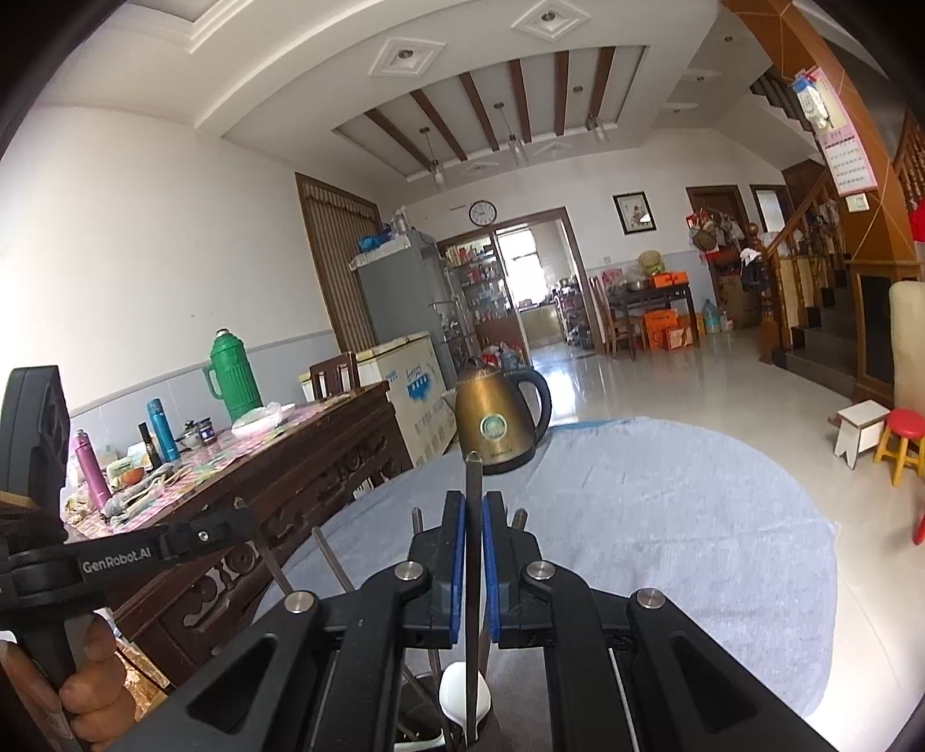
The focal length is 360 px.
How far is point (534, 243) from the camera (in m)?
4.475
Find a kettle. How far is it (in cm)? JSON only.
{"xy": [496, 427], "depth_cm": 73.4}
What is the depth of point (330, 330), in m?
2.709
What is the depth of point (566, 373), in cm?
390.0
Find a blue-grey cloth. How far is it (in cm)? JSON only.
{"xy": [679, 510], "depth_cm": 42.9}
